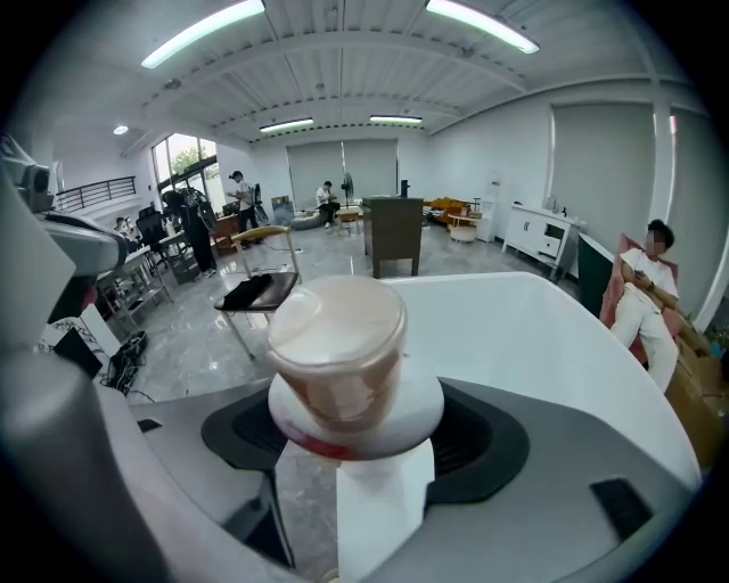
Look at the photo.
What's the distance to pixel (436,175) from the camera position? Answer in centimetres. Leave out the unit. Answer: 421.6
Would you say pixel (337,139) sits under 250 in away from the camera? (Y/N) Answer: Y.
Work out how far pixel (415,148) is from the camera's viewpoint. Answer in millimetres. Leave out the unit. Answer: 4094
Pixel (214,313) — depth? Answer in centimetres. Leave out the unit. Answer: 135.8
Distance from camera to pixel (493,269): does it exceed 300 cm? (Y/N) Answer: N.
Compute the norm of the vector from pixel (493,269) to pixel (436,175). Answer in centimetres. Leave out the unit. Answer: 394.3
